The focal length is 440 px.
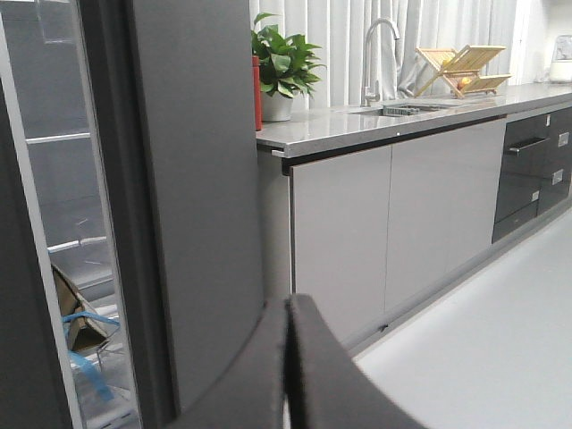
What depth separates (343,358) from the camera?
0.08 meters

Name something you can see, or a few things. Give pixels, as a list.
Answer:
- potted plant [281, 67]

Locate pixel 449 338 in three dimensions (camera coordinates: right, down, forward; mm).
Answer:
(682, 551, 1820)

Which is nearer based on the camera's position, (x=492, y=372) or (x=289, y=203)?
(x=289, y=203)

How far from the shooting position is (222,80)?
2.861 feet

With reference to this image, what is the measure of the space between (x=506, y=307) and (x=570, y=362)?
38.3cm

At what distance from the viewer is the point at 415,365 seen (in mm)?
1671

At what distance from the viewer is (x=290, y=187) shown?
3.792 ft

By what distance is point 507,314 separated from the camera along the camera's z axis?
1.99 meters

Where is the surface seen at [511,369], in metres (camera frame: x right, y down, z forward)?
(0.851, 0.616, 1.654)

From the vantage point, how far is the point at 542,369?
1.66 meters

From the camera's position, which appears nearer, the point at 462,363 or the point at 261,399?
the point at 261,399

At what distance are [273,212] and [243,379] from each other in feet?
3.76

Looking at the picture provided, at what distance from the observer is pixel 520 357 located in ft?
5.63

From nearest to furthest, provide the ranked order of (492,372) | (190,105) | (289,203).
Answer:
(190,105), (289,203), (492,372)

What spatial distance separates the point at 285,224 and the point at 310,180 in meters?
0.15

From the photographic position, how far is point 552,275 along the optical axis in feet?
7.56
